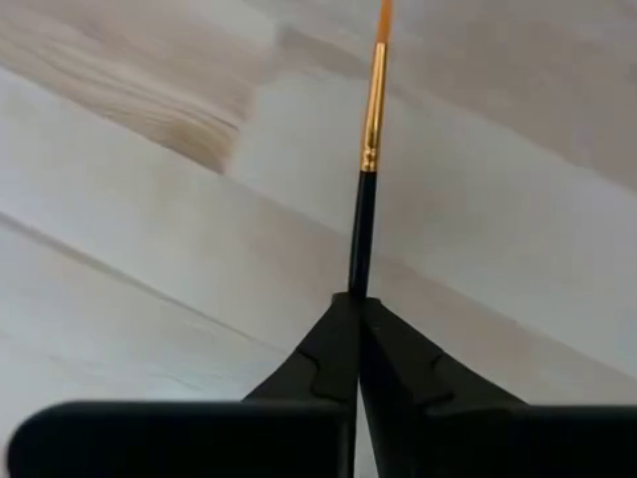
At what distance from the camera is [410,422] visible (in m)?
0.06

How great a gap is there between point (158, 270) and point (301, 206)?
0.166 ft

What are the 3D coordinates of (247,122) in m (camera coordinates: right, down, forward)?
(-0.019, -0.032, 0.117)

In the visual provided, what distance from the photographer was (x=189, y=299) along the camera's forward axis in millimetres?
136

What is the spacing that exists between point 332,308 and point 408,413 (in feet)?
0.12

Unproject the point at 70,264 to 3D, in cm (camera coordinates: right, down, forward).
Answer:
(-8.0, 0.8, 13.9)

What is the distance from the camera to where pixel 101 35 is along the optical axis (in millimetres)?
116

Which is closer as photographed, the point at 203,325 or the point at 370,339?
the point at 370,339

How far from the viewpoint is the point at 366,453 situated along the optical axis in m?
0.14

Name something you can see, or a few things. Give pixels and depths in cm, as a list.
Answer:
- dark-handled brush (360,227): 11.9 cm

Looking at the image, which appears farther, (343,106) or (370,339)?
(343,106)

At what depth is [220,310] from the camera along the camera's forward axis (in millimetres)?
135

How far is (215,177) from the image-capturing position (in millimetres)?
123

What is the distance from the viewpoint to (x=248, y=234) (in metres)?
0.13

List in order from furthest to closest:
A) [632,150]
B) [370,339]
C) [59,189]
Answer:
1. [59,189]
2. [632,150]
3. [370,339]

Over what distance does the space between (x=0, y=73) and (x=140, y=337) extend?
0.292ft

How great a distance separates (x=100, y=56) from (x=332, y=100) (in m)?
0.07

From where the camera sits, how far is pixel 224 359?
0.14 m
